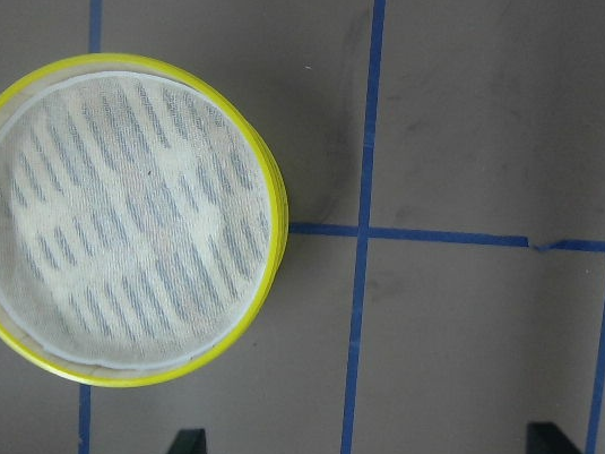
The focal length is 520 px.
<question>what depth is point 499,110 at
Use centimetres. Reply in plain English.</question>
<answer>Measured from the camera, point 499,110 is 45.9 cm away.</answer>
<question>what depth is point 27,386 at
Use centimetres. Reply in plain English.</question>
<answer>Measured from the camera, point 27,386 is 48.4 cm away.</answer>
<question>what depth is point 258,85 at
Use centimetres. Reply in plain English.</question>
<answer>Measured from the camera, point 258,85 is 45.9 cm away.</answer>
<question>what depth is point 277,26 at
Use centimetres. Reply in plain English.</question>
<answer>Measured from the camera, point 277,26 is 45.5 cm away.</answer>
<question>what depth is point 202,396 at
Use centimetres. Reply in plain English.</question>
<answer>Measured from the camera, point 202,396 is 48.4 cm away.</answer>
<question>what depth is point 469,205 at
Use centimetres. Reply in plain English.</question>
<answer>Measured from the camera, point 469,205 is 46.7 cm away.</answer>
